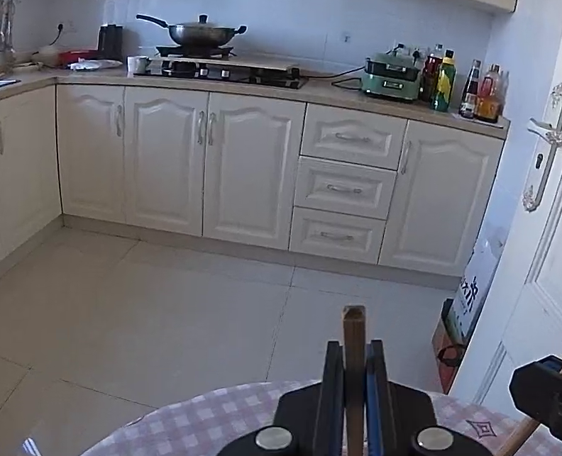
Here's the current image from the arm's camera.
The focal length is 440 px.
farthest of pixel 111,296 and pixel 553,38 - Pixel 111,296.
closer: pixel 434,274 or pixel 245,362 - Pixel 245,362.
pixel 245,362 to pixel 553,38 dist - 1.55 m.
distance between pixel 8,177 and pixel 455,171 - 1.88 m.
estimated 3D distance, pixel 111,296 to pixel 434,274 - 1.39 m.
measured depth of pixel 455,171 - 1.66 m.
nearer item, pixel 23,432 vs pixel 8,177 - Pixel 23,432.
